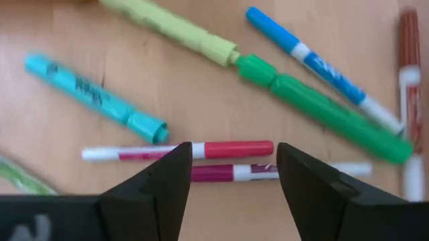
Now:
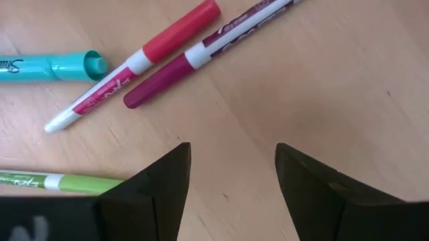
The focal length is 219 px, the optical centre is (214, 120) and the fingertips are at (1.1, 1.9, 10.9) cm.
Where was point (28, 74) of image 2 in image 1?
[105, 110]
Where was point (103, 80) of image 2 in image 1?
[160, 148]
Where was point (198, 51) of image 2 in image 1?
[244, 172]
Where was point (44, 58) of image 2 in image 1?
[126, 107]
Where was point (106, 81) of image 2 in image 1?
[162, 150]
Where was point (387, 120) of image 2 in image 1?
out of view
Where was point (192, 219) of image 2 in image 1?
out of view
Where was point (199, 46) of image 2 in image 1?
[247, 168]
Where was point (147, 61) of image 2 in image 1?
[203, 155]
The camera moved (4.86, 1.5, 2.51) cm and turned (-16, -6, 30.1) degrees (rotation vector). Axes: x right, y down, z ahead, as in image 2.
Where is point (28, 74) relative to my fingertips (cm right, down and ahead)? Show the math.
Match in image 1: (105, 110)
Lens distortion: small
With the camera's turn undone = (105, 110) rotated by (16, 6, -30.1) degrees = (124, 101)
Shift in x = 124 − 28 = 96 px
Pixels from centre = 124 − 214 = -90 px
Depth = (focal length × move right − pixels from centre × move ahead) ÷ shift = (219 × 4.86 − (-90) × 2.51) ÷ 96 = (1064.34 − (-225.9)) ÷ 96 = 1290.24 ÷ 96 = 13.4 cm
Right of the camera ≈ -11.6 cm
Down from the camera ≈ -2.9 cm
Offset = (right, down, depth) − fingertips = (-11.6, -2.9, 13.4) − (1.1, 1.9, 10.9) = (-12.7, -4.8, 2.5) cm
If I closed now, would that point be between the fingertips? no
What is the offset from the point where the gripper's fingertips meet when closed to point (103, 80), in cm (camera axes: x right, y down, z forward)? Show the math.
Match in image 1: (160, 148)
Lens distortion: small
With the camera's turn undone = (160, 148) rotated by (16, 6, -30.1) degrees = (188, 106)
Shift in x = 188 − 103 = 85 px
Pixels from centre = 188 − 214 = -26 px
Depth = (focal length × move right − pixels from centre × move ahead) ÷ shift = (219 × 4.86 − (-26) × 2.51) ÷ 85 = (1064.34 − (-65.26)) ÷ 85 = 1129.6 ÷ 85 = 13.3 cm
Right of the camera = (x − centre x) × depth ÷ focal length = (103 − 214) × 13.3 ÷ 219 = -6.7 cm
Down from the camera = (y − centre y) × depth ÷ focal length = (80 − 120) × 13.3 ÷ 219 = -2.4 cm
Offset = (right, down, depth) − fingertips = (-6.7, -2.4, 13.3) − (1.1, 1.9, 10.9) = (-7.8, -4.3, 2.4) cm
If I closed now, would that point be between the fingertips? no
